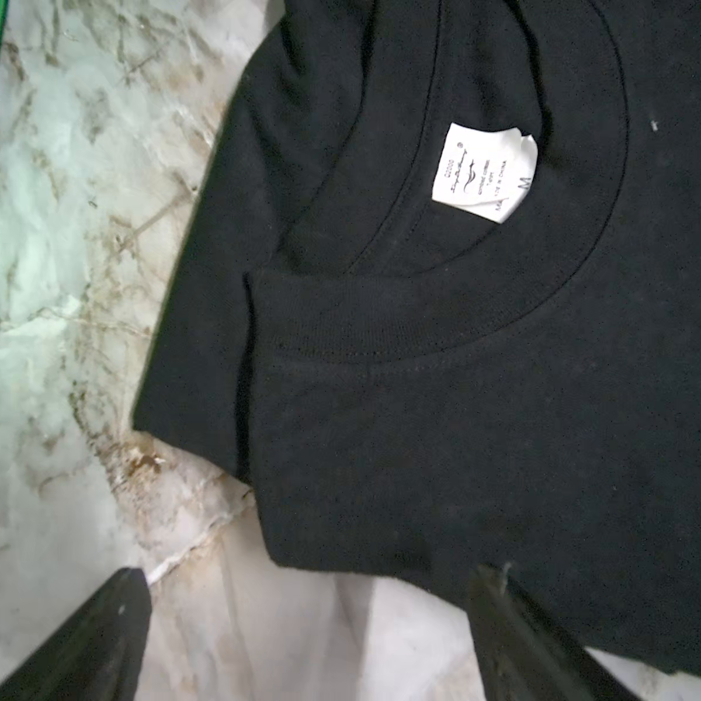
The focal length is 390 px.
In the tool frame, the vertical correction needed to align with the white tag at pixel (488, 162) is 8.4 centimeters up.
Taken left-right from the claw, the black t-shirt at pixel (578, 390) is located 8.8 centimeters right.
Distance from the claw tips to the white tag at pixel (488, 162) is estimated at 14.3 centimeters.
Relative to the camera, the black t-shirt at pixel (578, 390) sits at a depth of 13.0 centimeters.
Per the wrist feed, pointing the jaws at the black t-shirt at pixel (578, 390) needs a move up.
